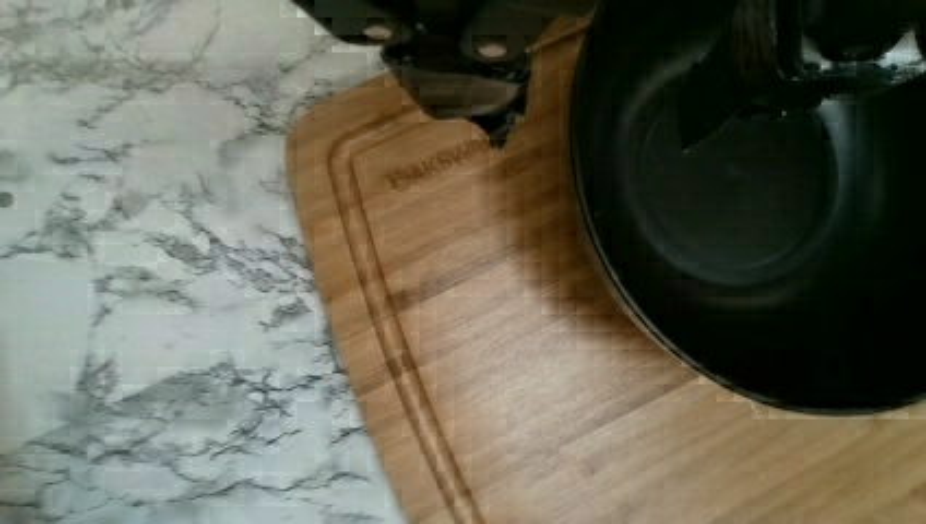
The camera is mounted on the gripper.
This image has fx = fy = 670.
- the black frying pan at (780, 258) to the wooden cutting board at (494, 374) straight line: 12.4 centimetres
